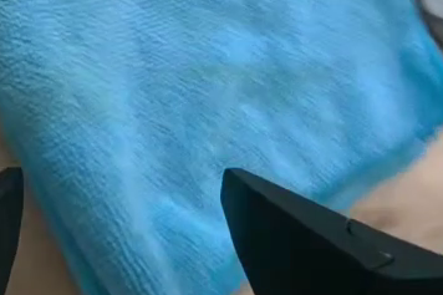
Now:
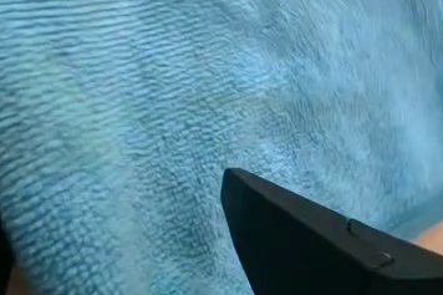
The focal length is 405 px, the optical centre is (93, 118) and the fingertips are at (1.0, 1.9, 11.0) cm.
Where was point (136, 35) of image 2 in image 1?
[134, 18]
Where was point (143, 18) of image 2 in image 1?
[140, 3]
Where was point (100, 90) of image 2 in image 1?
[105, 62]
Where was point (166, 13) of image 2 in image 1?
out of view
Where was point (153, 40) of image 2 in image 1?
[148, 21]
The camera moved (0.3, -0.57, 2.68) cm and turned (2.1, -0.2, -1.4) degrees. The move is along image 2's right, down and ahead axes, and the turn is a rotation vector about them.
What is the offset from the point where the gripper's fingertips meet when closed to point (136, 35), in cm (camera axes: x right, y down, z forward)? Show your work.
In image 1: (134, 18)
Lens distortion: small
Corrected for the turn = (134, 18) rotated by (-2.1, 0.2, 1.4) degrees = (137, 35)
Shift in x = 137 - 136 = 1 px, too small to triangulate
Estimated depth ≈ 10.8 cm
Right of the camera = (x - centre x) · depth / focal length = (136 - 93) · 10.8 / 405 = 1.1 cm
Down from the camera = (y - centre y) · depth / focal length = (35 - 118) · 10.8 / 405 = -2.2 cm
Offset = (right, down, depth) - fingertips = (1.1, -2.2, 10.8) - (1.0, 1.9, 11.0) = (0.1, -4.1, -0.2) cm
Would the fingertips close on that exact spot? no
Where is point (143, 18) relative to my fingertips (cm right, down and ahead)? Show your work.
In image 1: (140, 3)
Lens distortion: small
Corrected for the turn = (140, 3) rotated by (-2.1, 0.2, 1.4) degrees = (144, 20)
Shift in y = 20 - 18 = 2 px, too small to triangulate
Estimated depth ≈ 11.0 cm
Right of the camera = (x - centre x) · depth / focal length = (143 - 93) · 11.0 / 405 = 1.4 cm
Down from the camera = (y - centre y) · depth / focal length = (18 - 118) · 11.0 / 405 = -2.7 cm
Offset = (right, down, depth) - fingertips = (1.4, -2.7, 11.0) - (1.0, 1.9, 11.0) = (0.4, -4.6, 0.0) cm
Would the fingertips close on that exact spot? no
